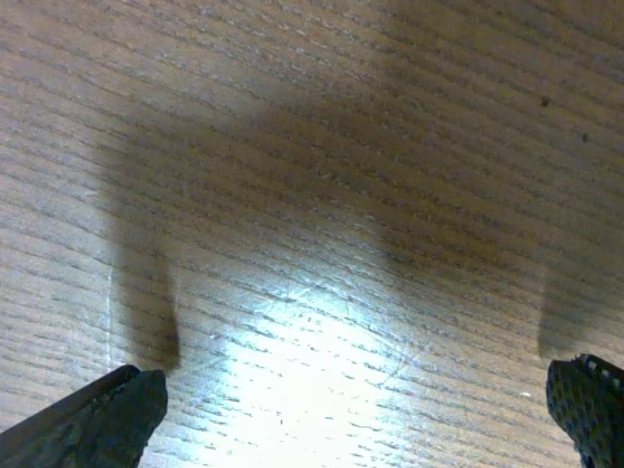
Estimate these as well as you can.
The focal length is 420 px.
Q: Estimate the distance from the camera to the spot at pixel (181, 378).
A: Maybe 106 millimetres.
Q: Which is closer to where the photo was taken from, the spot at pixel (282, 120) or the spot at pixel (8, 420)?
A: The spot at pixel (282, 120) is nearer.
Q: distance the spot at pixel (181, 378) and the spot at pixel (298, 381)
A: About 28 millimetres.
Q: The spot at pixel (508, 252) is how far from the camera?
A: About 93 millimetres.
